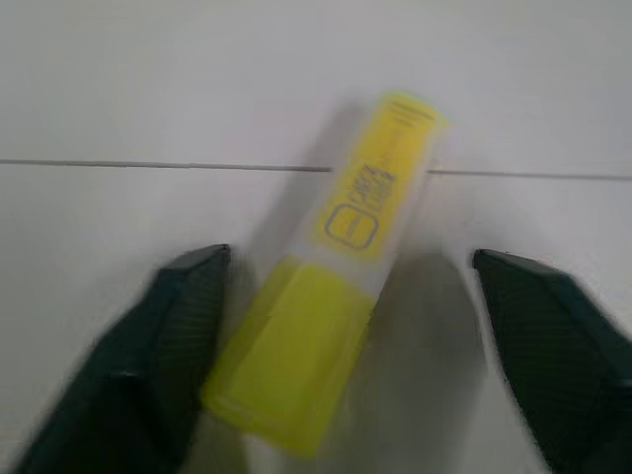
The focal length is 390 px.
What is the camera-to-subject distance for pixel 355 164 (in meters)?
0.113

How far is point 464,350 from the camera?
99 millimetres

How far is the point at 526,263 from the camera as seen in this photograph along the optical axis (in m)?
0.081

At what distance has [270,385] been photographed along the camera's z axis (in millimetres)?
76

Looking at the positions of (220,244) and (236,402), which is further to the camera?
(220,244)

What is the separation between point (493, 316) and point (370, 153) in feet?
0.185

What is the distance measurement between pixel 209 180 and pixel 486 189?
94 millimetres

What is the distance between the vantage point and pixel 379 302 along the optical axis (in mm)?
107

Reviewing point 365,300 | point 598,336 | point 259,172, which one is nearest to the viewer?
point 598,336

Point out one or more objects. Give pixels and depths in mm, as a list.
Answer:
- yellow highlighter (335, 335): 84 mm

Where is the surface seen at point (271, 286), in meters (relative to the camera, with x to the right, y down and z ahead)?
(-0.009, 0.011, 0.086)

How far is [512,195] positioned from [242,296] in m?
0.098

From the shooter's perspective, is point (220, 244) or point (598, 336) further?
point (220, 244)

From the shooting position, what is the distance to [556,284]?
7.0 cm

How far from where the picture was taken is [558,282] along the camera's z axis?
70 mm

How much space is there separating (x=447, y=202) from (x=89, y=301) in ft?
0.360

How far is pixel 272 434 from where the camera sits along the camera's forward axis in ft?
0.242

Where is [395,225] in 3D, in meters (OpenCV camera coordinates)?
(0.022, -0.003, 0.104)
